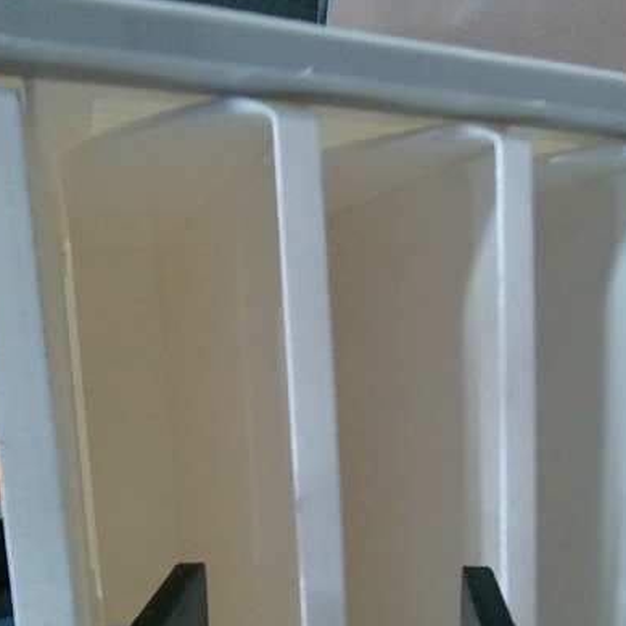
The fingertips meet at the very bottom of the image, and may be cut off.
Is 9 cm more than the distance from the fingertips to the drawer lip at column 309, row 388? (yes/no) yes
